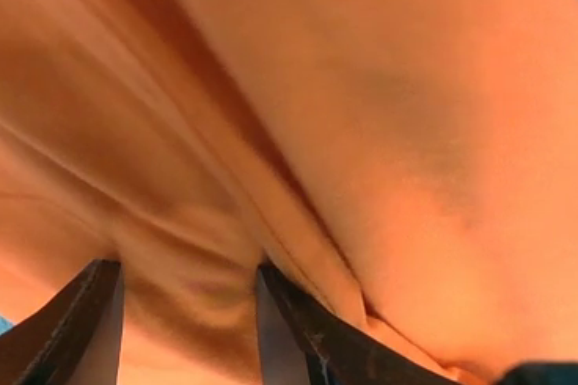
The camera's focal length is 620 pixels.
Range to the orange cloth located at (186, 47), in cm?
10.6cm

